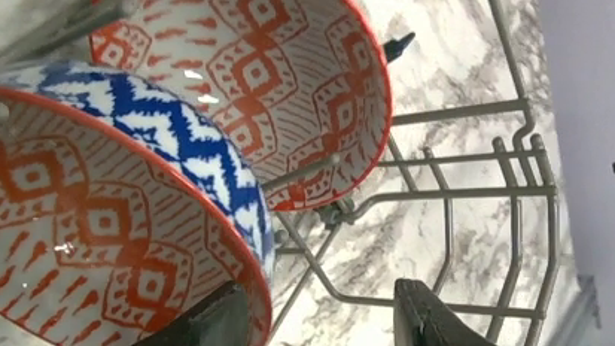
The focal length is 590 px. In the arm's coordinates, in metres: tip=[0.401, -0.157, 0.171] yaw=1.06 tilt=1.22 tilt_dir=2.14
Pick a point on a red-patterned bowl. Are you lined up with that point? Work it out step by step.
Red-patterned bowl: at (258, 33)
Going straight down, the gripper lands at: (98, 288)
Gap right in the picture: about 0.055 m
Gap up in the picture: about 0.109 m
Picture right, in the arm's axes = (cos(yaw), sin(yaw)) = (cos(1.06), sin(1.06)) = (0.489, 0.872)
Picture up, in the arm's axes = (-sin(yaw), cos(yaw)) = (-0.872, 0.489)
Move = gap right * picture right + gap up * picture up = 0.055 * (0.489, 0.872) + 0.109 * (-0.872, 0.489) = (-0.068, 0.101) m
Target = tip + move = (0.401, -0.157) + (-0.068, 0.101) = (0.333, -0.056) m
Length of the move = sqrt((-0.068)^2 + 0.101^2) = 0.122 m
Lined up (within 0.02 m)? 0.122 >= 0.02, so no
